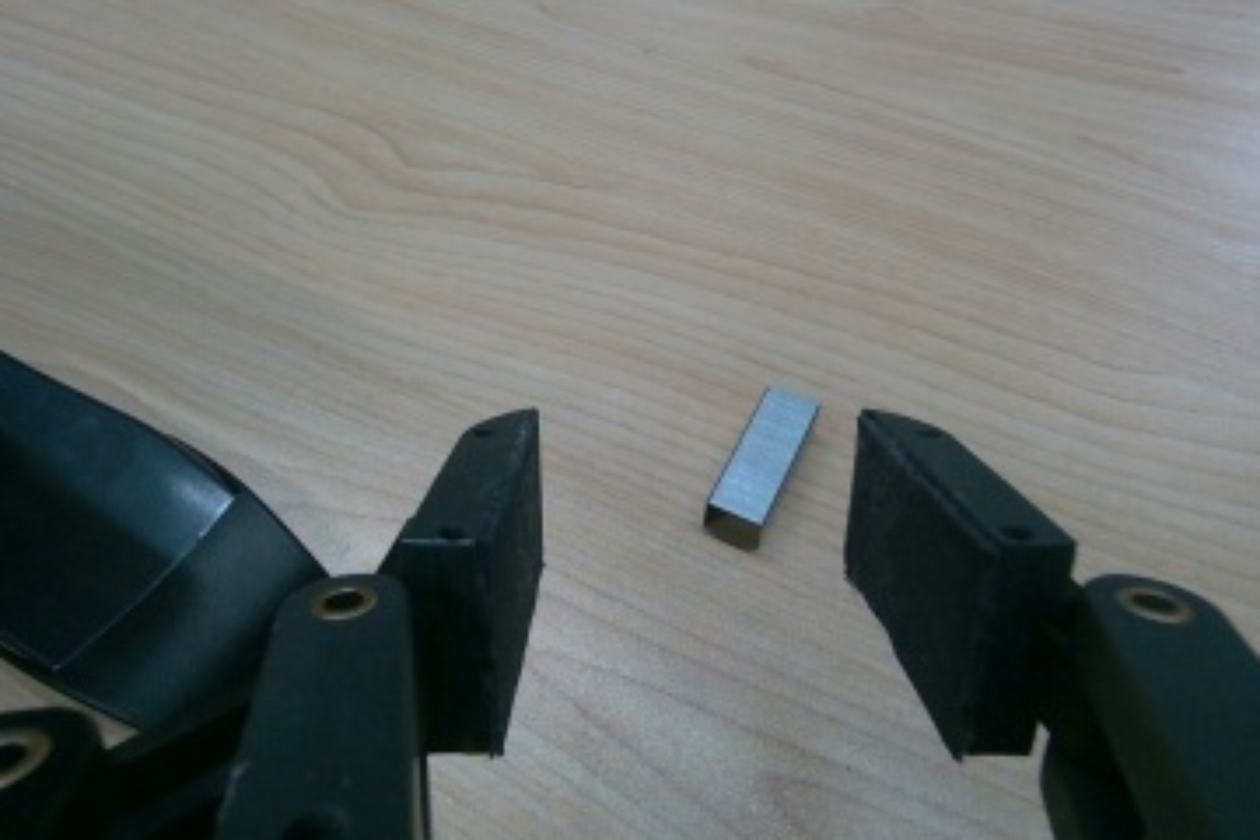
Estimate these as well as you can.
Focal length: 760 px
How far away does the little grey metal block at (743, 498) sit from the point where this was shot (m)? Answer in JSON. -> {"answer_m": 0.16}
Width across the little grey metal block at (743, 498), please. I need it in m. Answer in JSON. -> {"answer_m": 0.01}
